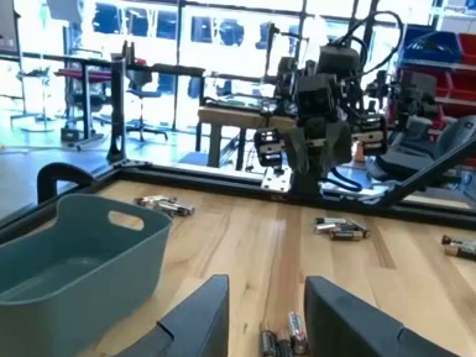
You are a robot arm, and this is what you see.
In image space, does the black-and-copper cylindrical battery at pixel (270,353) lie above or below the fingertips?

In the picture, the black-and-copper cylindrical battery at pixel (270,353) is below the fingertips.

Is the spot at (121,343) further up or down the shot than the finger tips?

The spot at (121,343) is further down in the shot.

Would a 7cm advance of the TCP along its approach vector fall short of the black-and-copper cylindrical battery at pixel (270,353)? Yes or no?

Yes

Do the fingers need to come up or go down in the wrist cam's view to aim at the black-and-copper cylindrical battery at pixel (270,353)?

Down, as the camera sees it.

